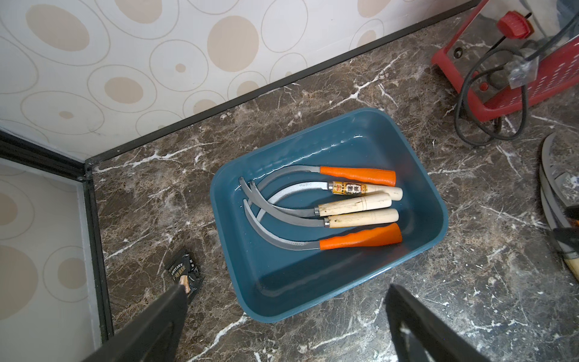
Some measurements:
What forward distance along the gripper's axis separates the fingertips from the small black packet at <185, 272>? Tell me briefly.
About 18.7 cm along the axis.
Which way should I jog the tool to line it up with the small black packet at <185, 272>, left or right? Tell me briefly.
Left!
